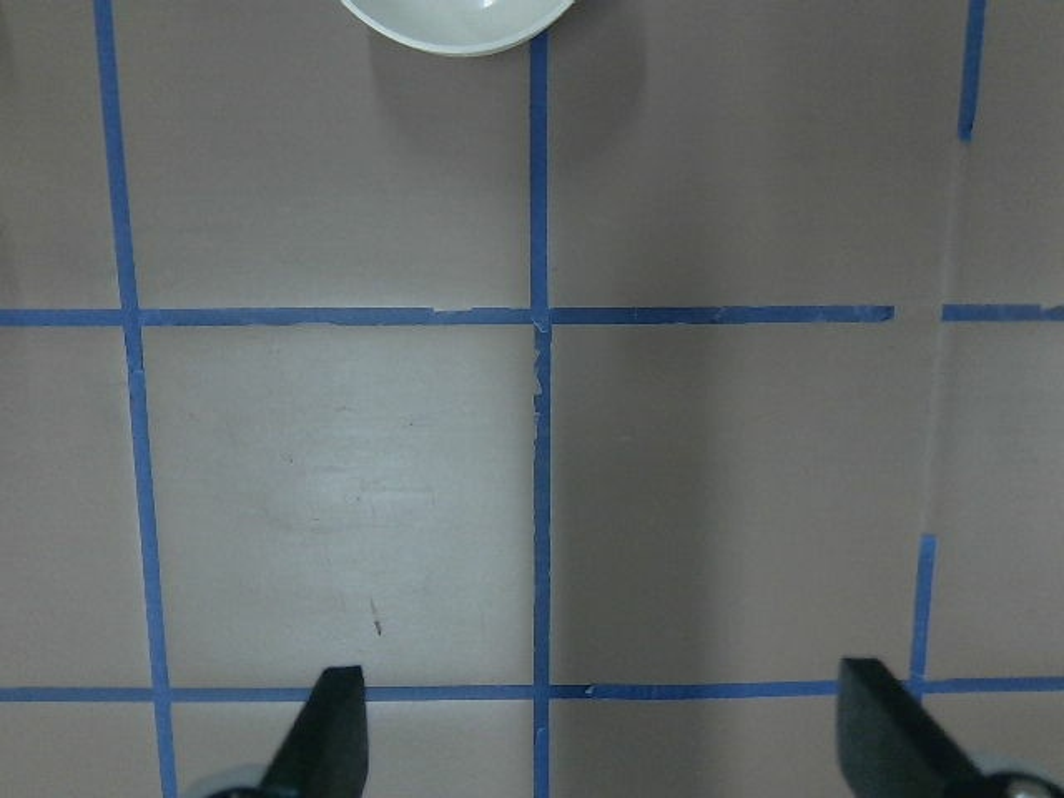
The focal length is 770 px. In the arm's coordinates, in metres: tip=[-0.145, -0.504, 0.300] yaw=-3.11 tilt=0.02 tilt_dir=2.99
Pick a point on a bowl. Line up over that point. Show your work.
Bowl: pixel (434, 25)
Where the gripper would land: (548, 438)
Offset right in the image ≈ -0.058 m
Offset up in the image ≈ 0.231 m
Image right, in the arm's axes = (cos(yaw), sin(yaw)) = (cos(-3.11), sin(-3.11)) = (-1.000, -0.032)
Image up, in the arm's axes = (-sin(yaw), cos(yaw)) = (0.032, -1.000)
Move = offset right * image right + offset up * image up = -0.058 * (-1.000, -0.032) + 0.231 * (0.032, -1.000) = (0.065, -0.229) m
Target = tip + move = (-0.145, -0.504) + (0.065, -0.229) = (-0.080, -0.733) m
Length of the move = sqrt(0.065^2 + (-0.229)^2) = 0.238 m
Already lined up (within 0.02 m)? 0.238 >= 0.02, so no
